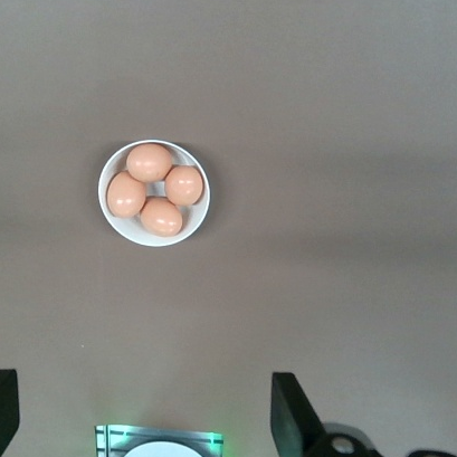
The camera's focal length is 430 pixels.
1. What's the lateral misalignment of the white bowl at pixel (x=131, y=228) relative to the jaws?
left: 0.04 metres
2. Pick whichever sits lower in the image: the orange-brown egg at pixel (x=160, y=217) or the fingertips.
the fingertips
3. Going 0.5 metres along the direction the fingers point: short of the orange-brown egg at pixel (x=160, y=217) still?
no
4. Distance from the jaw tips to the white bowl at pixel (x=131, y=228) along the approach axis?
~0.32 metres
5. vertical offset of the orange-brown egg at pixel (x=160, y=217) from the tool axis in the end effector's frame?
up: 0.03 metres
